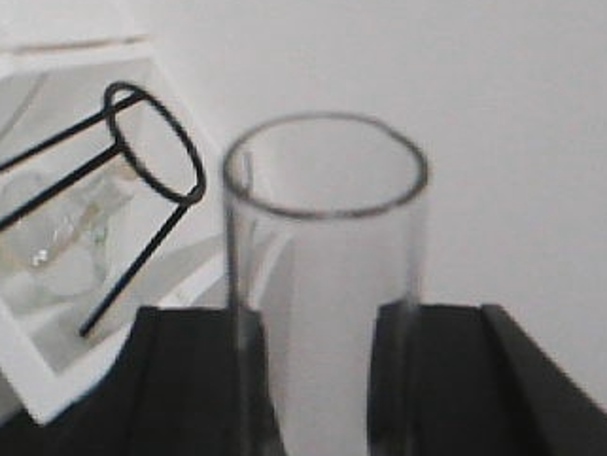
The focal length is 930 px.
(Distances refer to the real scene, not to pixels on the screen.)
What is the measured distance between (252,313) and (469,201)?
0.514 metres

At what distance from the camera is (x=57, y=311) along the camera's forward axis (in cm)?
54.6

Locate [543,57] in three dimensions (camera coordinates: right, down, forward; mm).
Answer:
(150, -106, 575)

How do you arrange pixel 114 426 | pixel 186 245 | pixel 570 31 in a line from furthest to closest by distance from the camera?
pixel 186 245
pixel 570 31
pixel 114 426

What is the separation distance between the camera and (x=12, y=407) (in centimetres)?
49.3

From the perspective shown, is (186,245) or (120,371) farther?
(186,245)

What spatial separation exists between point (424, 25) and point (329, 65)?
0.067 m

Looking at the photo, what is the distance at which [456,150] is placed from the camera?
0.600m

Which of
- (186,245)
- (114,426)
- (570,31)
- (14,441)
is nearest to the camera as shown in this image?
(114,426)

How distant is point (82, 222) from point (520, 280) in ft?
0.911

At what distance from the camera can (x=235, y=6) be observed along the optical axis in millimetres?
609

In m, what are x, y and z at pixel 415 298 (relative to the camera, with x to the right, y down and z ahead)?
(0.013, 0.008, 0.109)

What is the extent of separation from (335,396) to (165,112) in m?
0.526

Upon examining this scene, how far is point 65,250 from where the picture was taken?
0.548m

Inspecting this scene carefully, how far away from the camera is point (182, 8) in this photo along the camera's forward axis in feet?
2.025

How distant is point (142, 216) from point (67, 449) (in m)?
0.512

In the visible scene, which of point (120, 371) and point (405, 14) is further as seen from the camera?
point (405, 14)

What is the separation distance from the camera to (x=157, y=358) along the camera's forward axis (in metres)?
0.105

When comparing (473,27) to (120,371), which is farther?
(473,27)

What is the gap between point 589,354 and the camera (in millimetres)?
613

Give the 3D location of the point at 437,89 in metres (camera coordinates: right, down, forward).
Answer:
(0.086, -0.088, 0.593)

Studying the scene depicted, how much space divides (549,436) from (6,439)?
1.527 ft

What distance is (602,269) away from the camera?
598 millimetres
